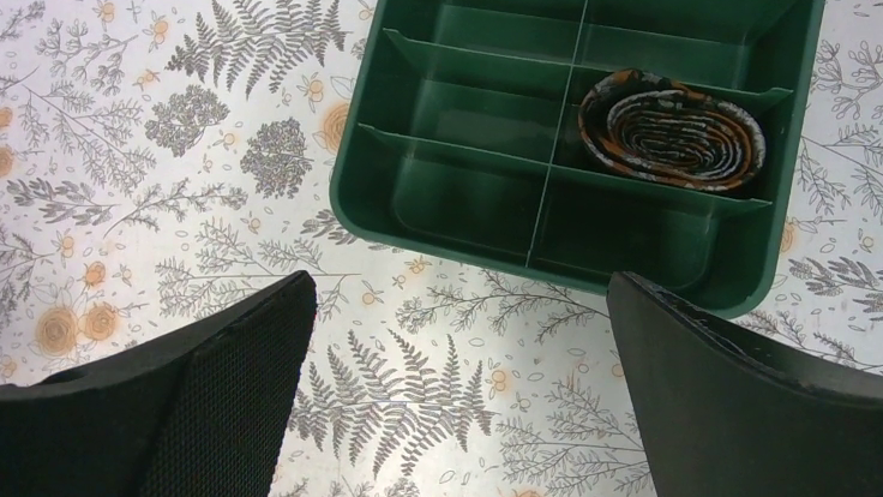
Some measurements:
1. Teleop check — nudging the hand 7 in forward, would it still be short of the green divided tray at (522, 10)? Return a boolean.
true
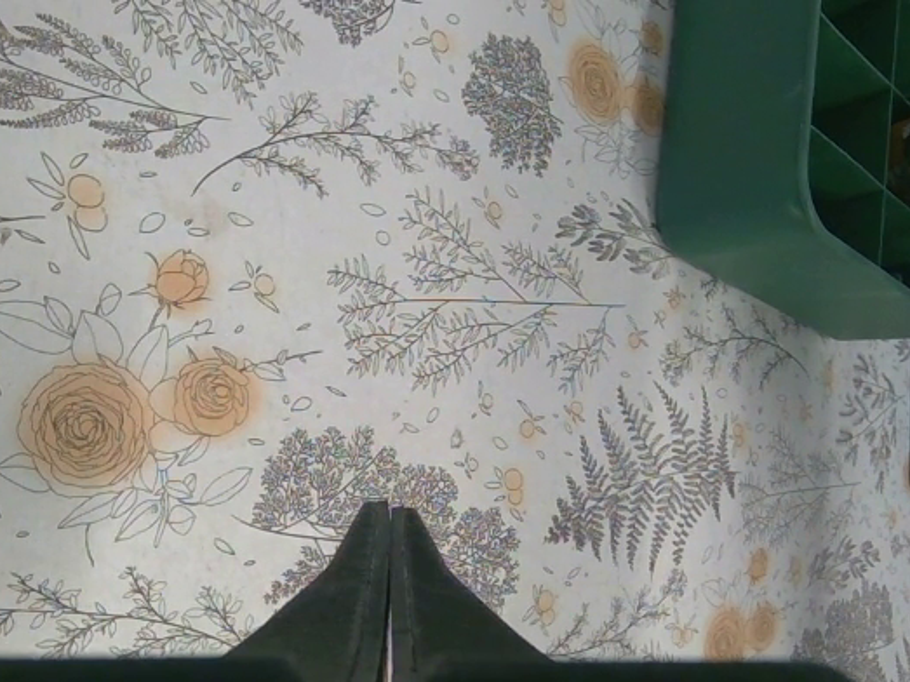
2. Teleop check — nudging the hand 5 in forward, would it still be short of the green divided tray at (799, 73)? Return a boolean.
true
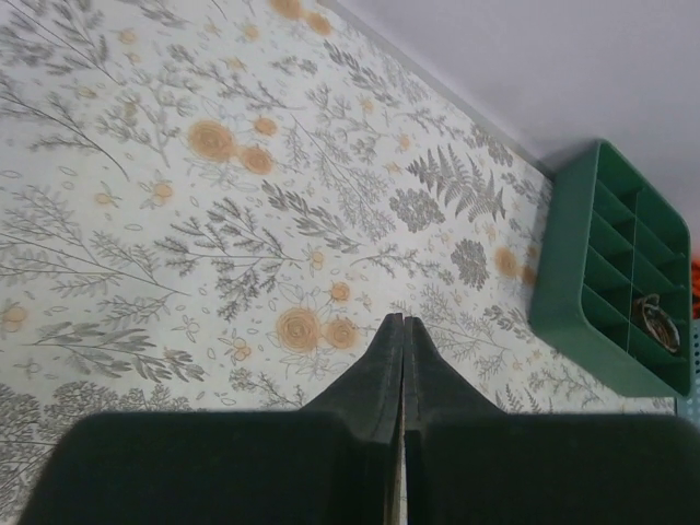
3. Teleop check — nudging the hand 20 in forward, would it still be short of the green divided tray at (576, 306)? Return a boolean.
false
